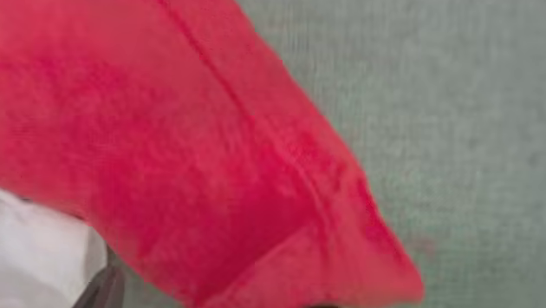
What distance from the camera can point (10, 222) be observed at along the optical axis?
11.7 centimetres

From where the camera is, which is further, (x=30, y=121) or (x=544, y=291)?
(x=544, y=291)

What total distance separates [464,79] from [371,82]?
3.4 cm

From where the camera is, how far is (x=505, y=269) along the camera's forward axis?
0.160 meters

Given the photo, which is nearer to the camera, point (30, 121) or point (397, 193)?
point (30, 121)

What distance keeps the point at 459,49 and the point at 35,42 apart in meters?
0.144

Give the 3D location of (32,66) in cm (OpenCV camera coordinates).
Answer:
(-6.9, -2.6, 12.0)

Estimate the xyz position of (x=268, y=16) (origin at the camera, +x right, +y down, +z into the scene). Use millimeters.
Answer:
(-3, -48, 165)

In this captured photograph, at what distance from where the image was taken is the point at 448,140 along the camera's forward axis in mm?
166

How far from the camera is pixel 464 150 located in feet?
0.545

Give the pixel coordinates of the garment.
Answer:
[302, 276]

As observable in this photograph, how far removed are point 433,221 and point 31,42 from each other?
14.3cm

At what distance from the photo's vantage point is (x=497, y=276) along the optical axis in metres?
0.159

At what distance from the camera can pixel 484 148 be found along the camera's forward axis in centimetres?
16.8

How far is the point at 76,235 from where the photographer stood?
0.115m

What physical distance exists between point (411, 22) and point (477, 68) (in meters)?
0.029

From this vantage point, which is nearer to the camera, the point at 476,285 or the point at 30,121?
the point at 30,121

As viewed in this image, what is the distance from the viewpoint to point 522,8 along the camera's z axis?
0.601 feet
